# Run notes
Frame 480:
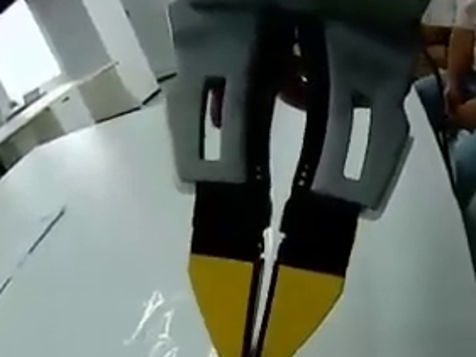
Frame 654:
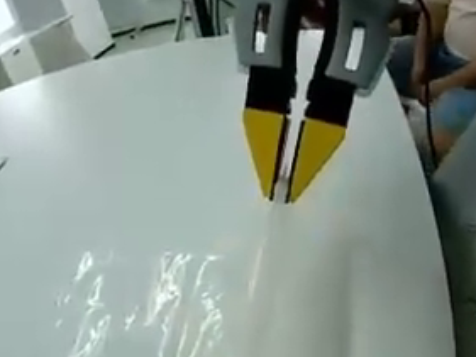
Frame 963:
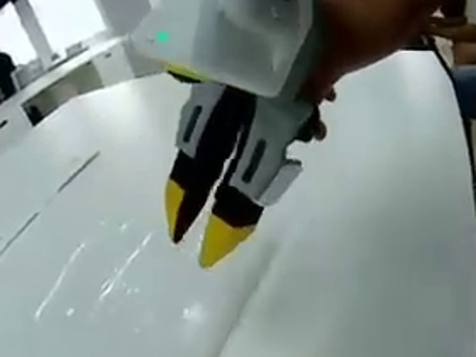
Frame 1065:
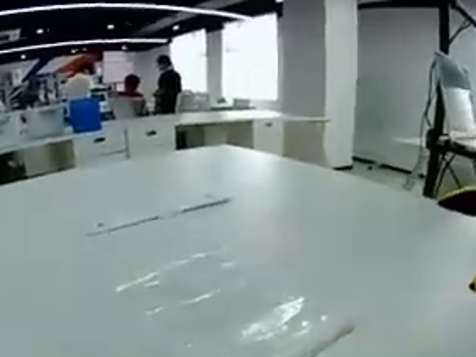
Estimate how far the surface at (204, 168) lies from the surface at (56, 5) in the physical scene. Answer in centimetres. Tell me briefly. 527.5 cm
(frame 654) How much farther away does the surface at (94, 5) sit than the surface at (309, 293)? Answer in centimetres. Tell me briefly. Depth difference is 406.5 cm.
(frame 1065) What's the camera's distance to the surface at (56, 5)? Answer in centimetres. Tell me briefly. Looks like 469.8 cm.
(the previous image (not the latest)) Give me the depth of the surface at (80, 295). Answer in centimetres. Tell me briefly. Close to 33.2 cm.
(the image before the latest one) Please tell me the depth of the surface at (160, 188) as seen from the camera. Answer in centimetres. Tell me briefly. It's 46.7 cm away.
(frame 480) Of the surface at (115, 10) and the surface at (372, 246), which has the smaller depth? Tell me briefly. The surface at (372, 246), it seems.
